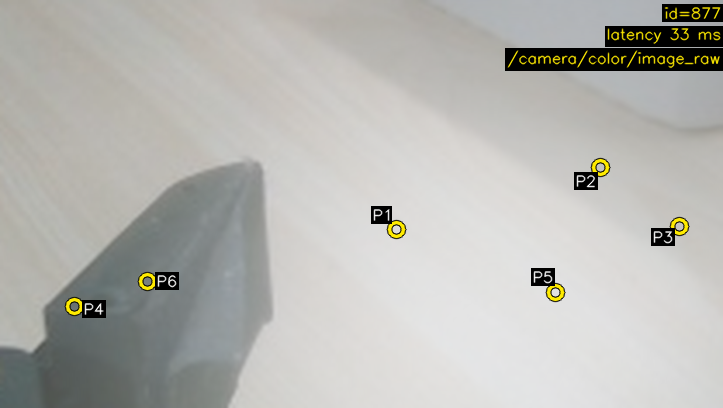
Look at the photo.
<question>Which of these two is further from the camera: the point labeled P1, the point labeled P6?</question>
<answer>the point labeled P1</answer>
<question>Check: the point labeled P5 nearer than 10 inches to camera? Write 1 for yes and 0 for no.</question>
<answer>1</answer>
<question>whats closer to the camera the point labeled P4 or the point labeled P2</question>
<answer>the point labeled P4</answer>
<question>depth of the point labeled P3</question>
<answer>7.5 inches</answer>
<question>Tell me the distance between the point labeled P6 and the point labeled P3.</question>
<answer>6.2 inches</answer>
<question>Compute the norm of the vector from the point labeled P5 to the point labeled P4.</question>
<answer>5.5 inches</answer>
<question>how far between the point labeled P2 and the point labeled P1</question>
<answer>2.4 inches</answer>
